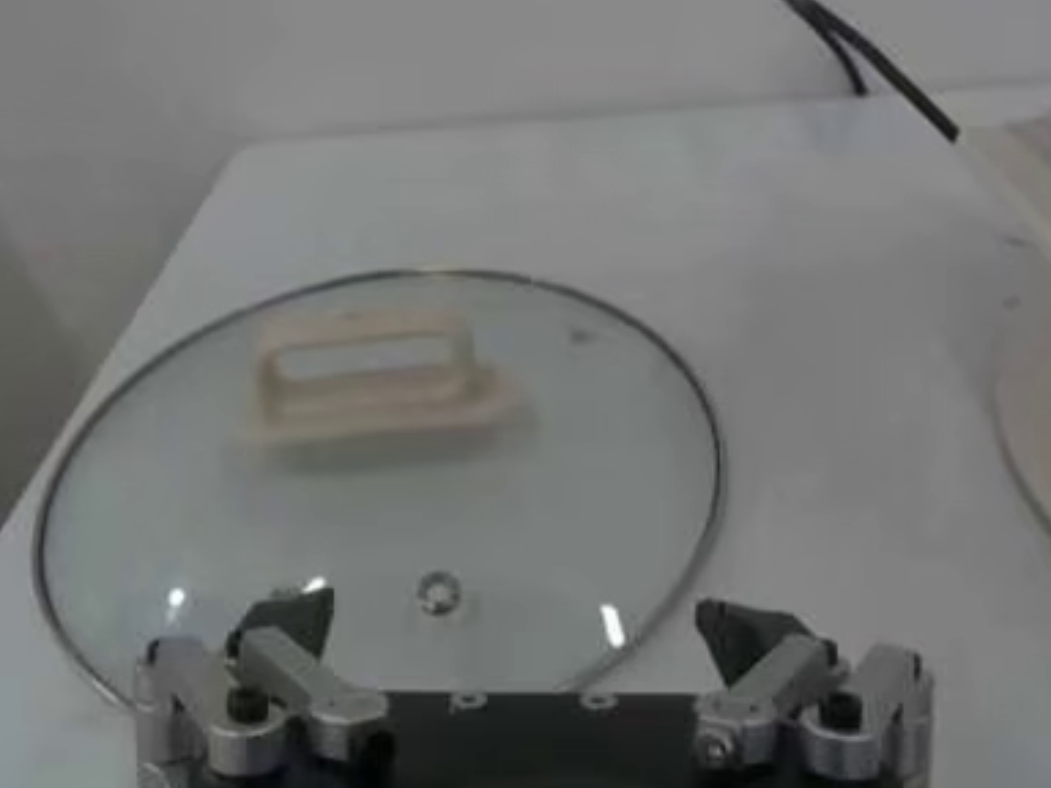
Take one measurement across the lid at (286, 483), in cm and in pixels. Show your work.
Actual size ≈ 27.5 cm
Edges: (48, 490), (721, 473)
Apparent size = √((721 − 48)² + (490 − 473)²) = 673 px
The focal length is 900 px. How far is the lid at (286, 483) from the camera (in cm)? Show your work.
Depth = focal length × actual size ÷ apparent size = 900 × 27.5 ÷ 673 = 36.8 cm
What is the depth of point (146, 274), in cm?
73.1
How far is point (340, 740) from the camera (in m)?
0.14
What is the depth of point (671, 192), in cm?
54.1
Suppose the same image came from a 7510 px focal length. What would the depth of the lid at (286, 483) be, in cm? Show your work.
Depth = focal length × actual size ÷ apparent size = 7510 × 27.5 ÷ 673 = 306.9 cm
